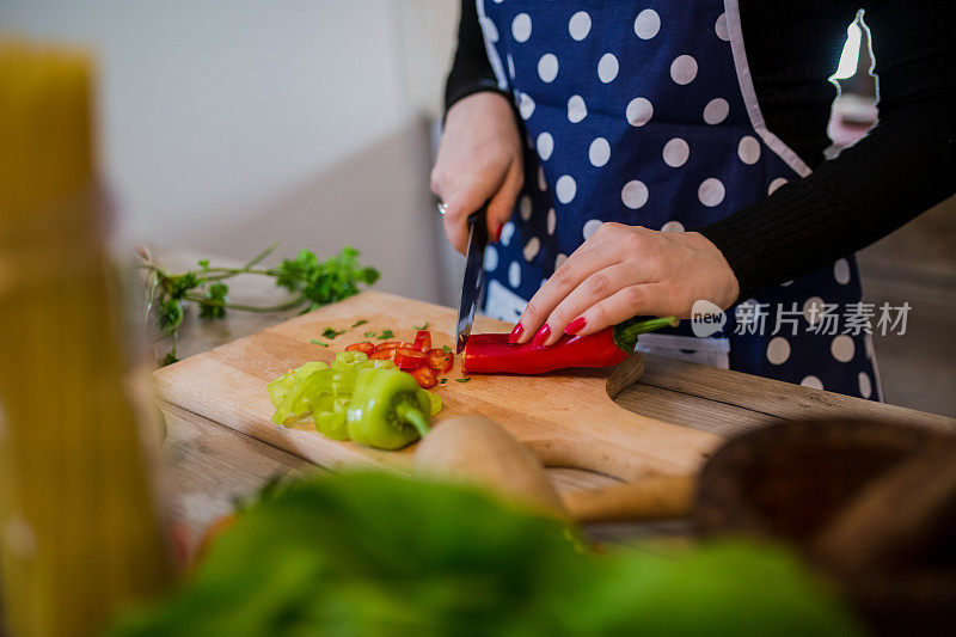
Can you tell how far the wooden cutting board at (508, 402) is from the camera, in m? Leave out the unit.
0.671
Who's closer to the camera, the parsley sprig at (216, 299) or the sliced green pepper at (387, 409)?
sliced green pepper
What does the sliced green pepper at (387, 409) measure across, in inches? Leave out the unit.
1.9
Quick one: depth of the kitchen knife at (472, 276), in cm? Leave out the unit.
76.8
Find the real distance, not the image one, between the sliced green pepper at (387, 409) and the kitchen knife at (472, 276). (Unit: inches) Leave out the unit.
7.5
